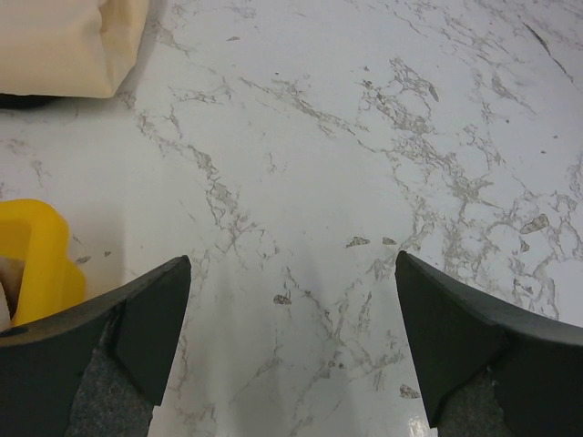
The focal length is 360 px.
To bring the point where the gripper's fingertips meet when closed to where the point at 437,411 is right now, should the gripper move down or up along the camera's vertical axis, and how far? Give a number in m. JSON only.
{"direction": "down", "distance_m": 0.040}

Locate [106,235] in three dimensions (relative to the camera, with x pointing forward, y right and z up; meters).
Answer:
(0.229, -0.123, -0.010)

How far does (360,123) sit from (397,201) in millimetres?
76

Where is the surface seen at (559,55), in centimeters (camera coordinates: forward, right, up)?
(33.9, 25.2, 15.8)

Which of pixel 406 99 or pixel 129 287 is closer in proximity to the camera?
pixel 129 287

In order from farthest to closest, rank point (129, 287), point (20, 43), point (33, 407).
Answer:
point (20, 43) > point (129, 287) > point (33, 407)

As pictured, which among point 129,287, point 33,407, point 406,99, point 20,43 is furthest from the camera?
point 406,99

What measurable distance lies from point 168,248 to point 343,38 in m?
0.25

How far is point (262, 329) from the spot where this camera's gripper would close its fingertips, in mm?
73

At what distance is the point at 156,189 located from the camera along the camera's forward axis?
0.810 ft

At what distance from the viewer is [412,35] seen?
0.34 m

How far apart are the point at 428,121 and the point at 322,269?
0.16 meters

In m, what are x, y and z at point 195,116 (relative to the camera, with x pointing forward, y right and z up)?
(0.281, -0.080, 0.082)

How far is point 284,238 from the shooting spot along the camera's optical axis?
23.2 centimetres

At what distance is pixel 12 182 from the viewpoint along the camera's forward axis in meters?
0.24

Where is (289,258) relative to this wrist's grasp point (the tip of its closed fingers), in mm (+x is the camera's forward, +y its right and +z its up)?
(77, -3, -5)

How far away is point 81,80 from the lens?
0.795ft

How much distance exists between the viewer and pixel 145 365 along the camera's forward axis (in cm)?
10.5

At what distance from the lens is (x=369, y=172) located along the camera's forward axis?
0.26 meters

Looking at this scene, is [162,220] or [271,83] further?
[271,83]

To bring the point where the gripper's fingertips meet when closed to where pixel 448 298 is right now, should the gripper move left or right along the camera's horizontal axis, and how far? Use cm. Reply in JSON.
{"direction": "right", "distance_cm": 4.4}

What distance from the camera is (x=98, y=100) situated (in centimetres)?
28.5

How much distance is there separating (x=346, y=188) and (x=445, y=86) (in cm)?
14.5

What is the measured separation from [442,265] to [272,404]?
0.13m

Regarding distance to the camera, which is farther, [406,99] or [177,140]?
[406,99]

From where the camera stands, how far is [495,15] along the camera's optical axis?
0.37 m
